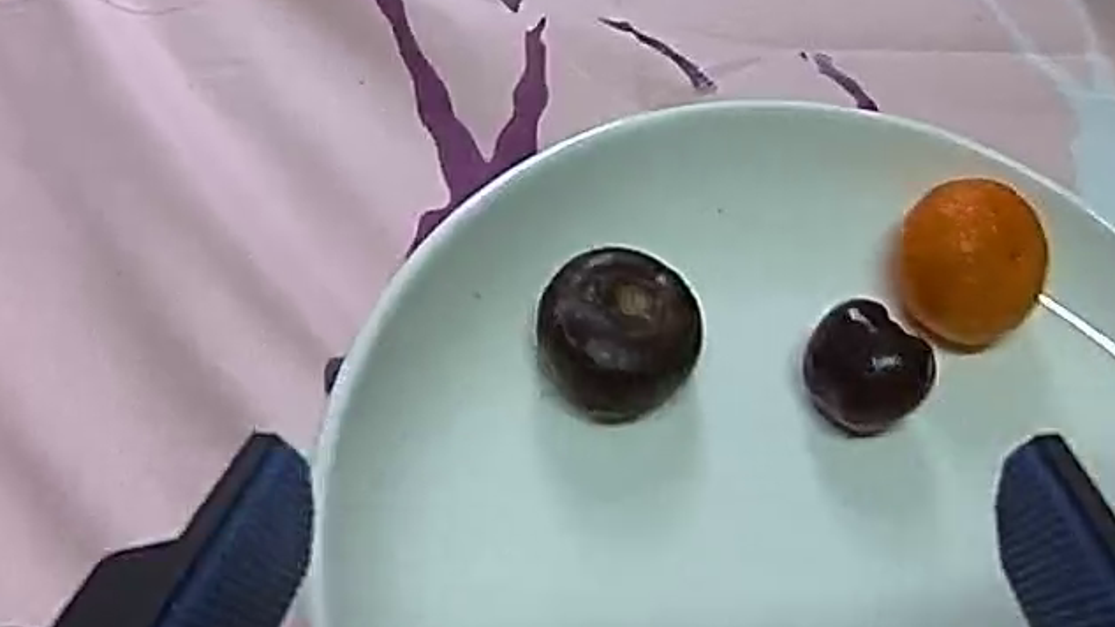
If the two objects switched spots, which would shift right in the camera's view, the orange fruit at (978, 252) or the dark purple fruit at (615, 323)? The dark purple fruit.
If you removed whichever of the orange fruit at (978, 252) or the dark purple fruit at (615, 323) is further right in the image, which would remain? The dark purple fruit.
